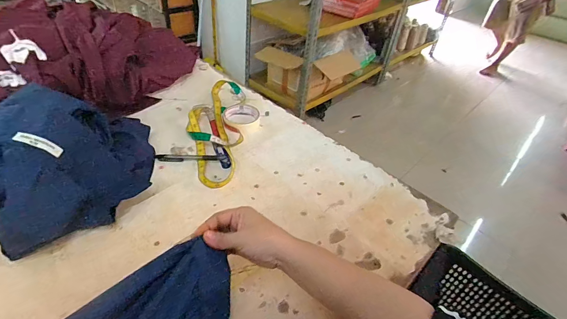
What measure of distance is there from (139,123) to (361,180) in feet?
1.554

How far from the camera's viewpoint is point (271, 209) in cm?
55.9

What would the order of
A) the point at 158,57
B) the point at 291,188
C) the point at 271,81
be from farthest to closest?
the point at 271,81
the point at 158,57
the point at 291,188

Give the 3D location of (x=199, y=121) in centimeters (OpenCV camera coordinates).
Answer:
(-18.9, -8.6, 72.4)

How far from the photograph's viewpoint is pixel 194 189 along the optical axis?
0.573 m

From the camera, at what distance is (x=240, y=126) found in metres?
0.714

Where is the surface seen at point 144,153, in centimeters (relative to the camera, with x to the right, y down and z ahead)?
(-26.4, -1.0, 60.7)

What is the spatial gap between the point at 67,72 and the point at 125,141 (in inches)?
8.48

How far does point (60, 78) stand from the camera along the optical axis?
2.103ft

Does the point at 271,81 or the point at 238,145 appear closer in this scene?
the point at 238,145

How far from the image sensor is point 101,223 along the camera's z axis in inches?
19.73

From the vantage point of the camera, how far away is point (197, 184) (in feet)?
1.906

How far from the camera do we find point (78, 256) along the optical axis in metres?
0.464

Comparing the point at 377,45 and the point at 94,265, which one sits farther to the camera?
the point at 377,45

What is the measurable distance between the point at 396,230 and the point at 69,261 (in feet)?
1.656

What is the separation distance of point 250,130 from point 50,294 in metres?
0.442

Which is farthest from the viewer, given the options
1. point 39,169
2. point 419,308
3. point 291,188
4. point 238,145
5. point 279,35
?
point 279,35

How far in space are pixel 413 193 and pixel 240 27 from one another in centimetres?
163.3

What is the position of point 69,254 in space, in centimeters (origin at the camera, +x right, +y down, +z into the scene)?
(-31.1, 13.8, 46.5)

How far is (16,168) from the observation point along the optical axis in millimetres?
433

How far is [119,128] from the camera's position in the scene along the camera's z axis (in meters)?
0.615

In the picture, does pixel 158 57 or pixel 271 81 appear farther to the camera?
pixel 271 81

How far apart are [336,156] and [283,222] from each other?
8.09 inches
